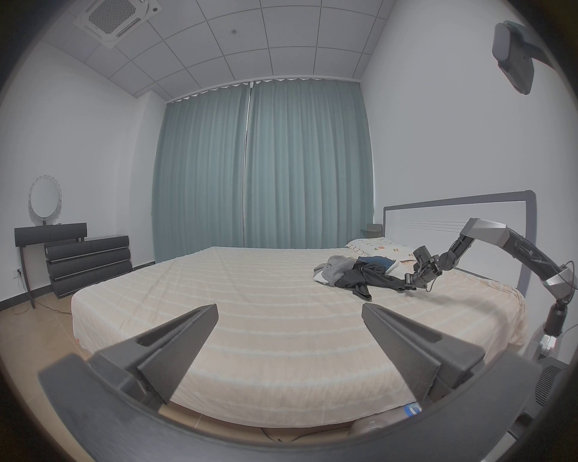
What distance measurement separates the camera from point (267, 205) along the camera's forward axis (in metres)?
1.937

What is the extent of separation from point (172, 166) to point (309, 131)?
2073mm

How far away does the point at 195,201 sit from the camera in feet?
6.472

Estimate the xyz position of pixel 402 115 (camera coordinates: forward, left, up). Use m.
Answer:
(1.060, -1.088, 1.094)

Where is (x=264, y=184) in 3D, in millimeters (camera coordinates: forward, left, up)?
(1921, 292, 583)

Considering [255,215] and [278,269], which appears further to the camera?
[255,215]

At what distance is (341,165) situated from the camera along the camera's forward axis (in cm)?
187.3

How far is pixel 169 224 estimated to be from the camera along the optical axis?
202.1 centimetres

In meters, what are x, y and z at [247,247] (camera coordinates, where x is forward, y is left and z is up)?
(1.977, 0.524, -0.217)

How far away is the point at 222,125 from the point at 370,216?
2425 mm

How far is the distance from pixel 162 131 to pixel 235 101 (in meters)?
1.377

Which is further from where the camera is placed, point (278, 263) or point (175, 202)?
point (175, 202)

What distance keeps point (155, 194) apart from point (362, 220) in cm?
314.7

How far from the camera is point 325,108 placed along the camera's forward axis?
1.817m

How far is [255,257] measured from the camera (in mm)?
1251

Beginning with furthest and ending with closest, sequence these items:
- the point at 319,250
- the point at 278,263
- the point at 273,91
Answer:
the point at 273,91 → the point at 319,250 → the point at 278,263

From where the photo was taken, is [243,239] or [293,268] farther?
[243,239]

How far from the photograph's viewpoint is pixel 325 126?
183.7cm

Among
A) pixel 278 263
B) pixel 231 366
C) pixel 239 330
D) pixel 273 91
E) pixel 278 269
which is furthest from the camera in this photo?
pixel 273 91

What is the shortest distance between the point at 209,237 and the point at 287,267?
4.750 feet

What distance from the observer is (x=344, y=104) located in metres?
1.796

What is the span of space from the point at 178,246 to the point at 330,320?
236.9cm

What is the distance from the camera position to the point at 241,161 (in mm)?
1911
